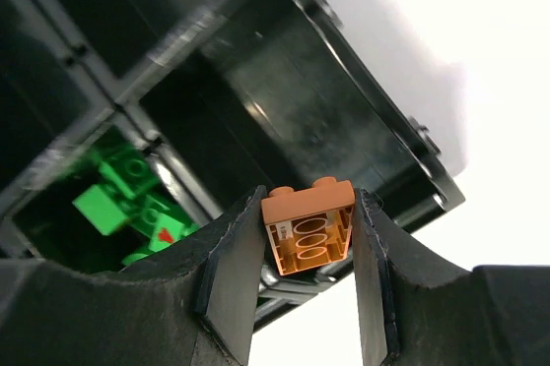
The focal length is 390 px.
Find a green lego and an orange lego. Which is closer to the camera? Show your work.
Green lego: at (105, 212), depth ≈ 26.4 cm
Orange lego: at (318, 218), depth ≈ 13.5 cm
Depths: 13.5 < 26.4
Closer: orange lego
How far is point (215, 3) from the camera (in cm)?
18.7
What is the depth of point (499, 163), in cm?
26.8
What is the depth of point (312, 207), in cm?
13.1
